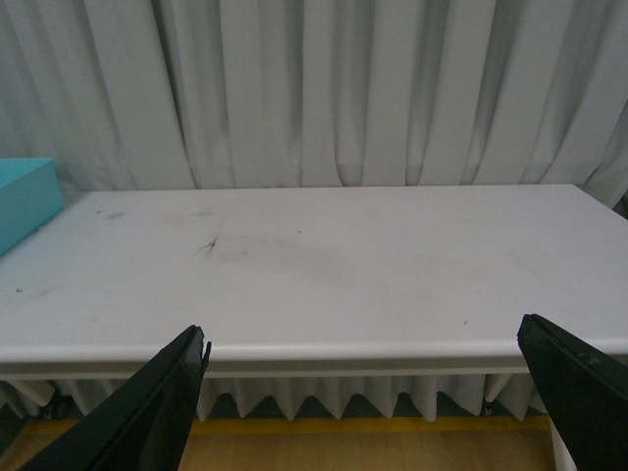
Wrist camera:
Q1. In terms of distance to the camera, which is greater: the spot at pixel (403, 34) or the spot at pixel (341, 312)?
A1. The spot at pixel (403, 34)

Q2. Which one is deeper in the image, the spot at pixel (580, 258) or the spot at pixel (273, 153)?
A2. The spot at pixel (273, 153)

Q3. camera to the spot at pixel (445, 78) distance pls
A3. 25.9 inches

Q4. Find the real distance, not the image one, between the spot at pixel (341, 312) and the spot at pixel (445, 78).
A4. 17.6 inches

Q5. Give an estimate of the distance between the spot at pixel (403, 34) and the spot at pixel (273, 153).
A5. 11.4 inches

Q6. what is distance of the spot at pixel (284, 136) to the camera
A6. 27.5 inches

